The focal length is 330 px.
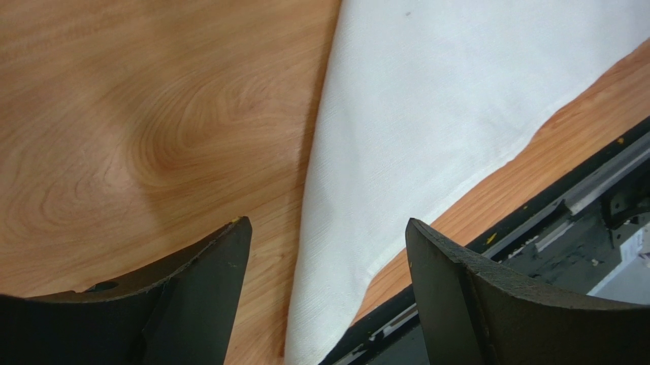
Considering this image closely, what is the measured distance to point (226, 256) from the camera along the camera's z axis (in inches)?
4.54

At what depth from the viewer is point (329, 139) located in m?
0.205

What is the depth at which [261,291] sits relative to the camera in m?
0.209

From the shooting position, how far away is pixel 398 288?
25.7 cm

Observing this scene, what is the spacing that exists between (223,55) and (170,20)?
2.8cm

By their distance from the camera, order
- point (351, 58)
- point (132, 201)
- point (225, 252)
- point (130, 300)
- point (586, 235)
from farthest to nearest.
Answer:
1. point (586, 235)
2. point (351, 58)
3. point (132, 201)
4. point (225, 252)
5. point (130, 300)

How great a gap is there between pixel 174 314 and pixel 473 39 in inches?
9.86

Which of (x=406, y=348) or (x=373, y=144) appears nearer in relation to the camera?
(x=373, y=144)

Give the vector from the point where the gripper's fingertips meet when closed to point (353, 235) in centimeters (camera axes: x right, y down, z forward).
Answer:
(1.7, 1.5, 7.6)

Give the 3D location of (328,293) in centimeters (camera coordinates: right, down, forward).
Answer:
(-0.1, 7.4, 22.6)

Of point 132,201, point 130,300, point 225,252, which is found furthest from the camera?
point 132,201

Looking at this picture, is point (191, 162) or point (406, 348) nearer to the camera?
point (191, 162)

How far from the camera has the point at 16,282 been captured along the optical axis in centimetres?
15.5

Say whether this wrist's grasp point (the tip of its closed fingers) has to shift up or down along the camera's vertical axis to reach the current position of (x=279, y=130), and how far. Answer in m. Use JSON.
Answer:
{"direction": "up", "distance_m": 0.051}

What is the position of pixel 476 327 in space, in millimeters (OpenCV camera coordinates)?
(35, 34, 79)

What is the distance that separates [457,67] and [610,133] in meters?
0.218

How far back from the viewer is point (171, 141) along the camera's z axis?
17.0 centimetres

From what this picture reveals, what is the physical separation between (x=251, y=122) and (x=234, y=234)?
0.081 meters

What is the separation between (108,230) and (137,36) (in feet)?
0.318

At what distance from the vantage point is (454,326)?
92 mm

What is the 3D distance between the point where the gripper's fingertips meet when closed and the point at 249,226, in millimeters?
36

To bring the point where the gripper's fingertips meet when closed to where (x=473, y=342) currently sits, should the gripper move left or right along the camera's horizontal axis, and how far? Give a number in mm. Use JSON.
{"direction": "right", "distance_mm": 36}

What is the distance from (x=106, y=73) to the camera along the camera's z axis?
0.501ft

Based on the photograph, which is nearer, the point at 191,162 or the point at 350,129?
the point at 191,162

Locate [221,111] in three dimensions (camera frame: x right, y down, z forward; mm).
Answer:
(-58, -40, 177)

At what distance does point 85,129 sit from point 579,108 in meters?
0.379

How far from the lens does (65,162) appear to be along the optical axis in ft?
0.503
